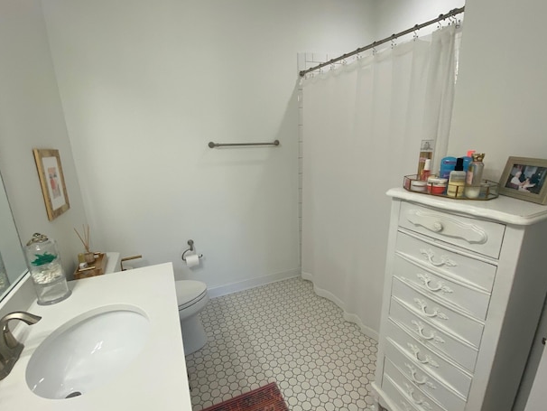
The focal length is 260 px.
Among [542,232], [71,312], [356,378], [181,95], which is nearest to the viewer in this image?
[542,232]

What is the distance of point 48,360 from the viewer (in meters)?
0.84

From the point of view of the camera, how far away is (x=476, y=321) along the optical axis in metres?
0.86

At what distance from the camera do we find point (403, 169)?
1.53m

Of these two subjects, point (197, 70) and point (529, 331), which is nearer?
point (529, 331)

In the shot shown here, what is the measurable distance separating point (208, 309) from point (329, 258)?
3.79ft

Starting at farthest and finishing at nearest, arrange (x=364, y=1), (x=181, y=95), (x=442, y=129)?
(x=364, y=1) → (x=181, y=95) → (x=442, y=129)

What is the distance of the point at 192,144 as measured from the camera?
2104mm

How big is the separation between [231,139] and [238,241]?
3.02 feet

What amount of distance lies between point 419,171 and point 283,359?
4.67 feet

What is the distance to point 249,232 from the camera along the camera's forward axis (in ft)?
8.11

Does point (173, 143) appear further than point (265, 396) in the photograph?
Yes

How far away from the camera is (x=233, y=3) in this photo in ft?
6.60

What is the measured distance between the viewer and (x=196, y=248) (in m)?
2.30

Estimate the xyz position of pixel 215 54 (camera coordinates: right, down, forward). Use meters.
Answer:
(-0.45, -1.16, 2.04)

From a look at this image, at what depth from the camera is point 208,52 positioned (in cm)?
202

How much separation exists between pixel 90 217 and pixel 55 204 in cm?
61

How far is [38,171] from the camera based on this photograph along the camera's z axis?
1.23 meters

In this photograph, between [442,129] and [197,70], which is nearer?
[442,129]

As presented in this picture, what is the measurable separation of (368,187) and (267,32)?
1499mm

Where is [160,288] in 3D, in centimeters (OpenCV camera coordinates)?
(-49, 36, 112)

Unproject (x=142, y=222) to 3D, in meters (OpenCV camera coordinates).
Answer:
(-1.05, 0.14, 2.08)

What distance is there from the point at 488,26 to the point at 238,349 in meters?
2.16
